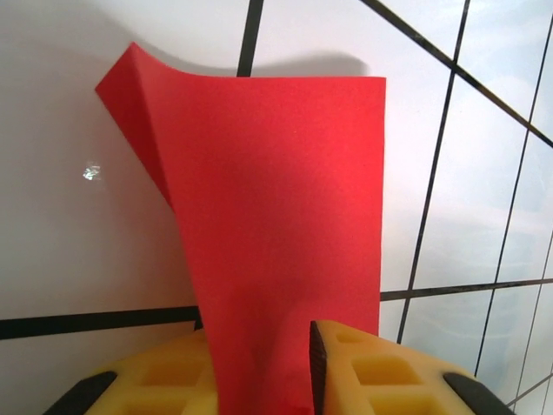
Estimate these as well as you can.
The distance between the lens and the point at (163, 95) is 71 millimeters.
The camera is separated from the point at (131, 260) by 77 millimeters.
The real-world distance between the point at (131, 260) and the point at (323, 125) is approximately 60 millimeters.
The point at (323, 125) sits 95 millimeters from the camera.
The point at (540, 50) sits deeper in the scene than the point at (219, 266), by 120 millimeters.
